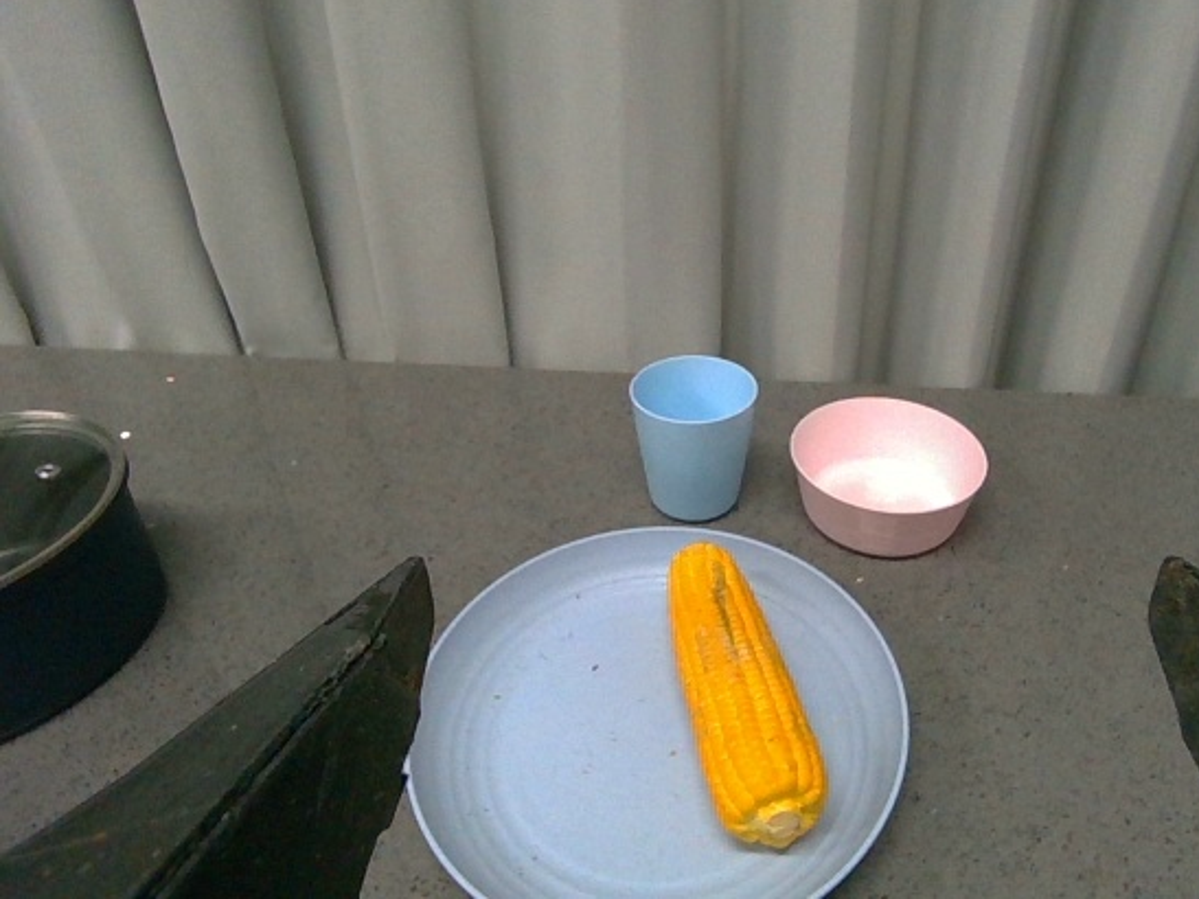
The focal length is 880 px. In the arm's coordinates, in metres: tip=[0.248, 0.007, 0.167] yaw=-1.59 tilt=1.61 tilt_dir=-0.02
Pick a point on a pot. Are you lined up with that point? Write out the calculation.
Pot: pixel (64, 593)
Going straight down, the gripper lands: below the picture
Offset right in the picture ≈ -0.313 m
Offset up in the picture ≈ 0.236 m
Picture right, in the arm's axes = (cos(yaw), sin(yaw)) = (cos(-1.59), sin(-1.59)) = (-0.019, -1.000)
Picture up, in the arm's axes = (-sin(yaw), cos(yaw)) = (1.000, -0.019)
Move = offset right × picture right + offset up × picture up = -0.313 × (-0.019, -1.000) + 0.236 × (1.000, -0.019) = (0.242, 0.309) m
New position = tip + move = (0.248, 0.007) + (0.242, 0.309) = (0.490, 0.316) m
Length of the move = √(0.242² + 0.309²) = 0.392 m
Lined up (within 0.02 m)? 0.392 ≥ 0.02, so no
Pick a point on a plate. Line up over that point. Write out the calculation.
Plate: pixel (549, 744)
Going straight down, the gripper lands: below the picture
Offset right in the picture ≈ -0.085 m
Offset up in the picture ≈ 0.203 m
Picture right, in the arm's axes = (cos(yaw), sin(yaw)) = (cos(-1.59), sin(-1.59)) = (-0.019, -1.000)
Picture up, in the arm's axes = (-sin(yaw), cos(yaw)) = (1.000, -0.019)
Move = offset right × picture right + offset up × picture up = -0.085 × (-0.019, -1.000) + 0.203 × (1.000, -0.019) = (0.205, 0.081) m
New position = tip + move = (0.248, 0.007) + (0.205, 0.081) = (0.453, 0.088) m
Length of the move = √(0.205² + 0.081²) = 0.220 m
Lined up already (within 0.02 m)? 0.220 ≥ 0.02, so no
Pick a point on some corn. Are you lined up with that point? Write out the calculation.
Corn: pixel (746, 691)
Going straight down, the gripper lands: below the picture
Offset right in the picture ≈ 0.006 m
Offset up in the picture ≈ 0.191 m
Picture right, in the arm's axes = (cos(yaw), sin(yaw)) = (cos(-1.59), sin(-1.59)) = (-0.019, -1.000)
Picture up, in the arm's axes = (-sin(yaw), cos(yaw)) = (1.000, -0.019)
Move = offset right × picture right + offset up × picture up = 0.006 × (-0.019, -1.000) + 0.191 × (1.000, -0.019) = (0.191, -0.010) m
New position = tip + move = (0.248, 0.007) + (0.191, -0.010) = (0.439, -0.003) m
Length of the move = √(0.191² + (-0.010)²) = 0.191 m
Lined up (within 0.02 m)? 0.191 ≥ 0.02, so no
